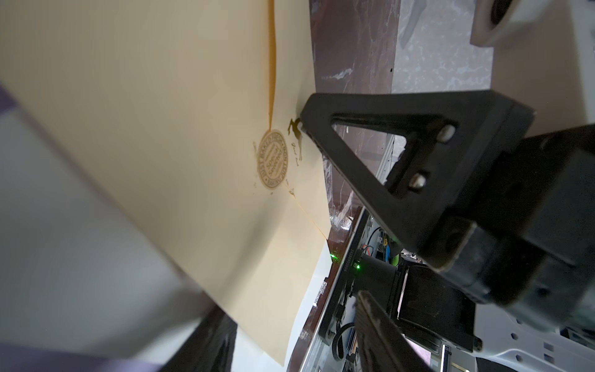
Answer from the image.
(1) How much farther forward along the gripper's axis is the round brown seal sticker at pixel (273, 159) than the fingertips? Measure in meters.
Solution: Approx. 0.036m
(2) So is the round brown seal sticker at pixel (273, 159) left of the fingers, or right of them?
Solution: Left
